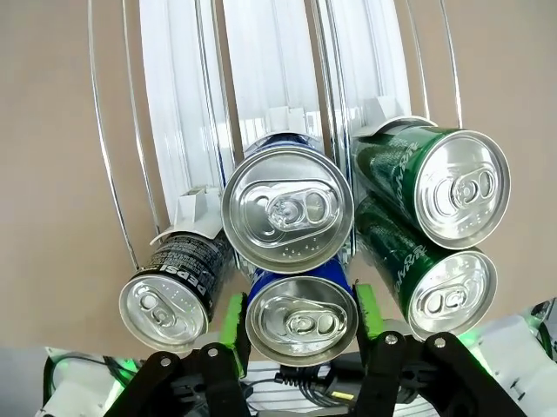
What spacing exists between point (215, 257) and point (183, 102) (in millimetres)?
129

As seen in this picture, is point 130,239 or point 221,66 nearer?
point 221,66

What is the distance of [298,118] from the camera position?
0.771ft

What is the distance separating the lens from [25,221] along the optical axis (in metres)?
0.277

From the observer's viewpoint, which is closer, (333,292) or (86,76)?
(333,292)

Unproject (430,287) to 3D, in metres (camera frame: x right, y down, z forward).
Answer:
(0.068, 0.033, 0.126)

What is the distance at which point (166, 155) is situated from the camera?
0.813 feet

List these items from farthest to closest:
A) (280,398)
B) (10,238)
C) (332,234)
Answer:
1. (280,398)
2. (10,238)
3. (332,234)

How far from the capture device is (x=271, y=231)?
0.121 m

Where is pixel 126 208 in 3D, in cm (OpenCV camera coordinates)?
(-13.9, -0.4, 26.9)

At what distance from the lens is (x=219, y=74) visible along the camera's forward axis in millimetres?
230

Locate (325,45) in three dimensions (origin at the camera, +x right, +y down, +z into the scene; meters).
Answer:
(0.038, -0.131, 0.222)

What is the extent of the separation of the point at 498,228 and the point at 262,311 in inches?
10.71

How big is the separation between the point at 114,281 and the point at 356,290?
0.851ft

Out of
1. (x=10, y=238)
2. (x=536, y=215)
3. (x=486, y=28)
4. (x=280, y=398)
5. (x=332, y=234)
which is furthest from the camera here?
(x=280, y=398)

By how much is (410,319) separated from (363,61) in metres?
0.193

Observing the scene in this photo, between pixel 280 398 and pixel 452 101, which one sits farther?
pixel 280 398

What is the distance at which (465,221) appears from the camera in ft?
0.378

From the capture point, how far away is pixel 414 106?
237 mm

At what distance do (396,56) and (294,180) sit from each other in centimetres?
18.1

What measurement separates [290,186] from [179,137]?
16.0cm

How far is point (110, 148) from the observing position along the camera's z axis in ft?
0.832

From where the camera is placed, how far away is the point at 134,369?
0.496 meters
